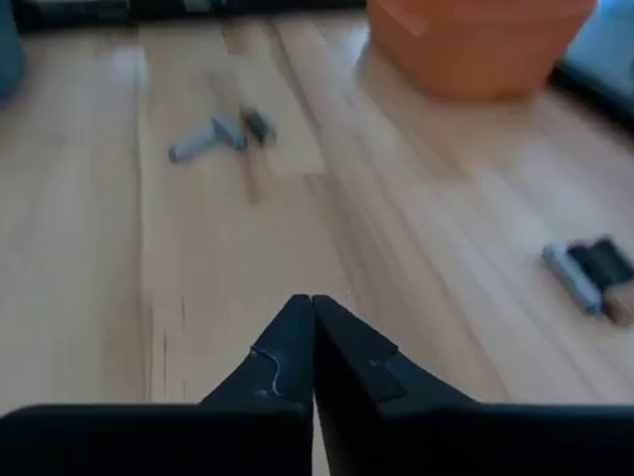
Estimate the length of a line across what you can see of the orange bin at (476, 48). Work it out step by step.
Real size ≈ 15.7 cm
Edges: (382, 49), (565, 49)
Size in the image = 565 − 382 = 183 px
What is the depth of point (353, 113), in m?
0.365
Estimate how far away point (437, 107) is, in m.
0.372
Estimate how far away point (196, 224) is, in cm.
27.1
